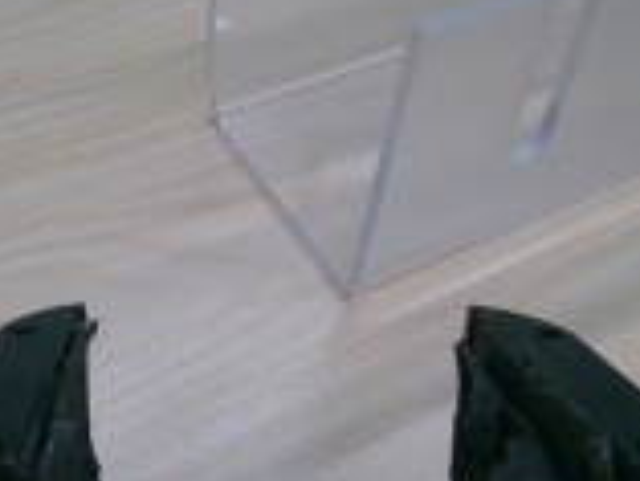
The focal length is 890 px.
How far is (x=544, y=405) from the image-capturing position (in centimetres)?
8.7

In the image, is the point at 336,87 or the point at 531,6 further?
the point at 336,87

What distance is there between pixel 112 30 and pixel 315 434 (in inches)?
5.38

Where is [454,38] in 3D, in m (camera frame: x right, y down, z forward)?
(0.021, -0.032, 0.149)

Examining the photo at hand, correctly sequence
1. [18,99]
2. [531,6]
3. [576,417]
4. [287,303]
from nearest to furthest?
[576,417], [531,6], [287,303], [18,99]

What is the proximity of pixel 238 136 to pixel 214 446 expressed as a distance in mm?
86

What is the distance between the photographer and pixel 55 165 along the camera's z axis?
0.700 ft

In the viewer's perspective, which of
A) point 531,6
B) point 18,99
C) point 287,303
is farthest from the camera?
point 18,99

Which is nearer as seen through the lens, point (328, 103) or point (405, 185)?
point (405, 185)

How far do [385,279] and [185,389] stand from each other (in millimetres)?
51

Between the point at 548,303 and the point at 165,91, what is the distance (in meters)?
0.110

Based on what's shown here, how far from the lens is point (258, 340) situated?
187 mm

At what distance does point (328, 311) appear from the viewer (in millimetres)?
195

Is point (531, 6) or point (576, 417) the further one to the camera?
point (531, 6)

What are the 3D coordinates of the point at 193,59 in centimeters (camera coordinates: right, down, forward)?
(-3.5, -4.9, 24.6)

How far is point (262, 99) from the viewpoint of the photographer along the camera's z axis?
9.20 inches

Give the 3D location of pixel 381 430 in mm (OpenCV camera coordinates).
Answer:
(12, 38, 177)

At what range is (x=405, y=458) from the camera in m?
0.174

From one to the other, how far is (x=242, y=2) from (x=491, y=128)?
6.8 centimetres

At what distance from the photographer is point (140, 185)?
213 millimetres

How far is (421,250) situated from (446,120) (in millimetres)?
41

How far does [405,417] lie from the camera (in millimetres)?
180

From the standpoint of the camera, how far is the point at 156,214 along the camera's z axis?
20.7 cm
